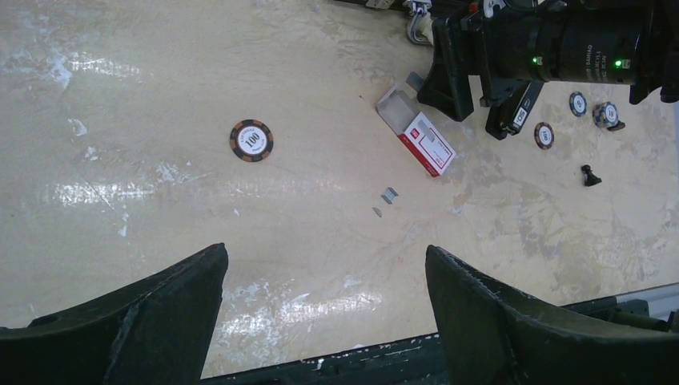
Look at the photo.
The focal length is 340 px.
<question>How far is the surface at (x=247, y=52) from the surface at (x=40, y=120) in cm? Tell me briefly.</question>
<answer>~17.3 cm</answer>
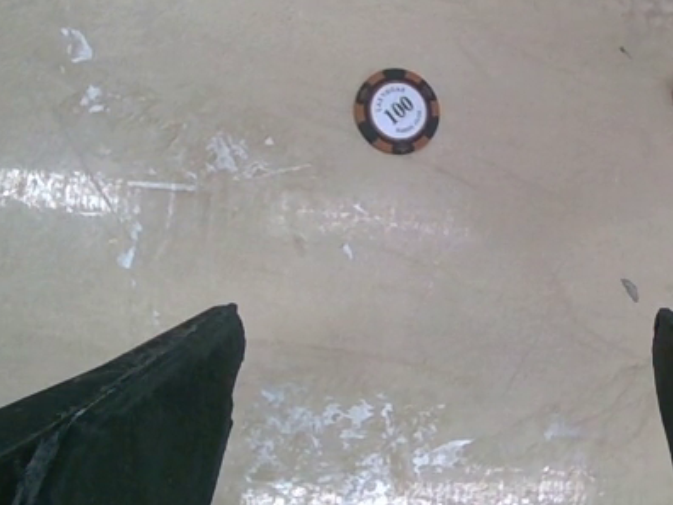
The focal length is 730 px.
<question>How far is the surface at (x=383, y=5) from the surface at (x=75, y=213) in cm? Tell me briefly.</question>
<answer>~15.8 cm</answer>
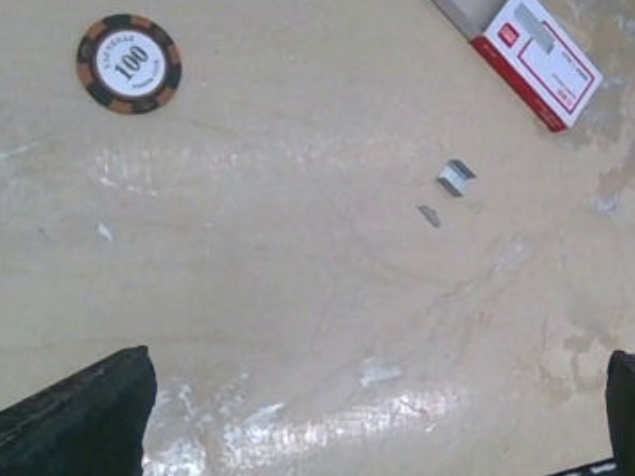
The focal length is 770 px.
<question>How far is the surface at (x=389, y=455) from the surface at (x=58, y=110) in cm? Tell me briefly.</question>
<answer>~20.8 cm</answer>
